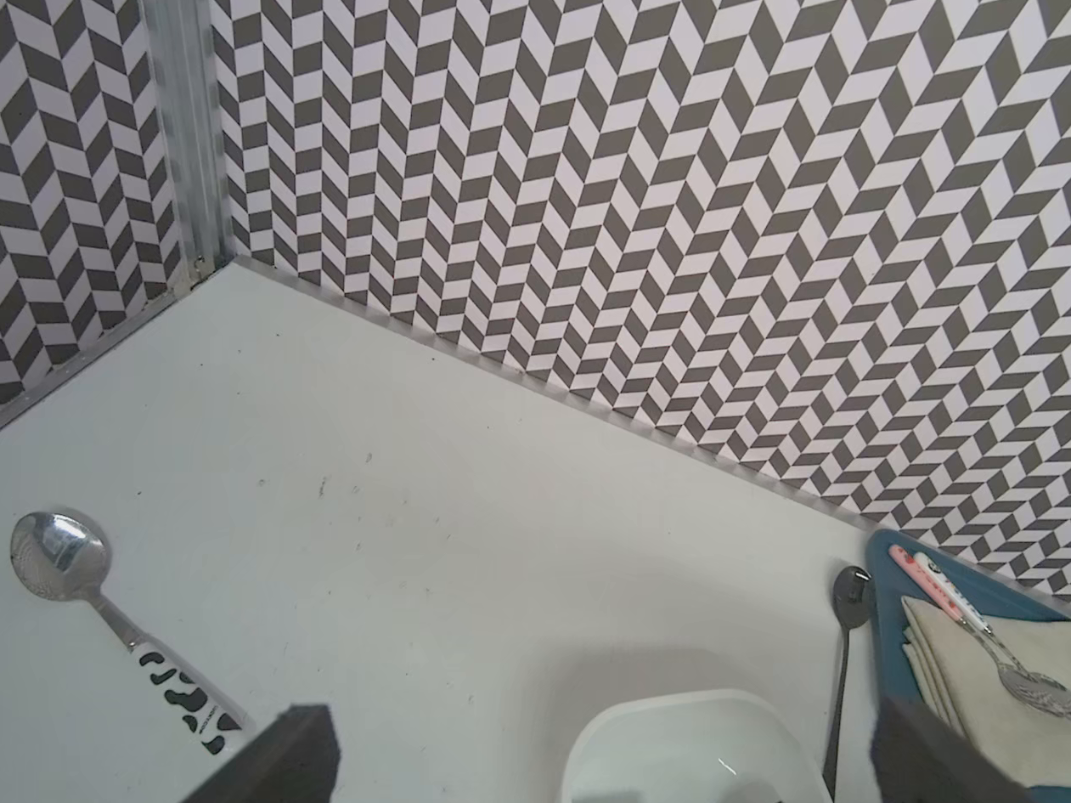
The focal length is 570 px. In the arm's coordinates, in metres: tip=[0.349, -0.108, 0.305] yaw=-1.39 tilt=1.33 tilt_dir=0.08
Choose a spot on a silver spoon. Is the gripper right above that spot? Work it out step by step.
Silver spoon: pixel (55, 550)
Spot straight below the gripper: below the picture
Offset right in the picture ≈ -0.218 m
Offset up in the picture ≈ 0.152 m
Picture right, in the arm's axes = (cos(yaw), sin(yaw)) = (cos(-1.39), sin(-1.39)) = (0.180, -0.984)
Picture up, in the arm's axes = (-sin(yaw), cos(yaw)) = (0.984, 0.180)
Move = offset right × picture right + offset up × picture up = -0.218 × (0.180, -0.984) + 0.152 × (0.984, 0.180) = (0.110, 0.242) m
Goal = tip + move = (0.349, -0.108) + (0.110, 0.242) = (0.459, 0.134) m
Distance to move = √(0.110² + 0.242²) = 0.266 m
Lined up (within 0.02 m)? 0.266 ≥ 0.02, so no
